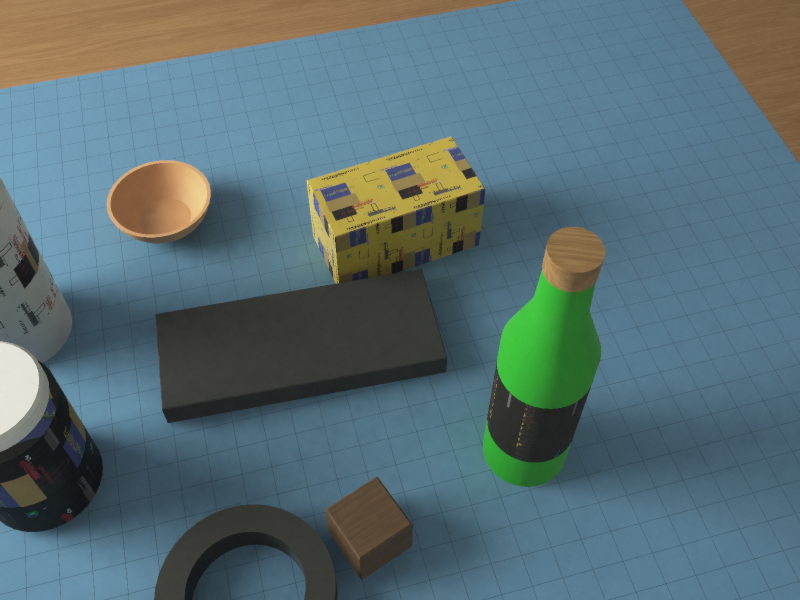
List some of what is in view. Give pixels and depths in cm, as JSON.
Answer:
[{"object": "cube", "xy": [369, 527], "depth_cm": 57.4}, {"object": "box", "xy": [396, 211], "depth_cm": 68.7}]

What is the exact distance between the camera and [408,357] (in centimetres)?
66.9

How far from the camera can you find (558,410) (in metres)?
0.542

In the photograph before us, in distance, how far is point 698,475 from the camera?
63.9 centimetres

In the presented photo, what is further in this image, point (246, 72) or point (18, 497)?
point (246, 72)

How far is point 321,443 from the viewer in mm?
653

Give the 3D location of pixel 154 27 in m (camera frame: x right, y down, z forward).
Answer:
(-0.511, -0.568, 1.876)

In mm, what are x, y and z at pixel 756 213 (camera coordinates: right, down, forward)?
(309, -75, 780)

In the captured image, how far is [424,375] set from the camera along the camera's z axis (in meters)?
0.684

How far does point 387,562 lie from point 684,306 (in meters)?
0.316

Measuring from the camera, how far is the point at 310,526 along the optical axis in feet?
1.942

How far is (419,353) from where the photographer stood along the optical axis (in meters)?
0.671

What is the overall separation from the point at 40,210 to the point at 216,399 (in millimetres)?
268

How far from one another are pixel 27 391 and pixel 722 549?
0.459 meters

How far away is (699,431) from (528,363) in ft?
0.695

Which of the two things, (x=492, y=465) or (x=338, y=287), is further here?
(x=338, y=287)

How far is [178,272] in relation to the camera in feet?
2.435

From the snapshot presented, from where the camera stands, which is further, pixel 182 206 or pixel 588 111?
pixel 588 111
